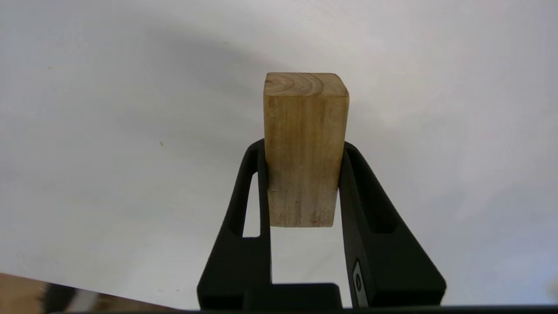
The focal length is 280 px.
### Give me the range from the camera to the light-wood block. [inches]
4 inches.

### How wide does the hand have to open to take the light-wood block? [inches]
1 inch.

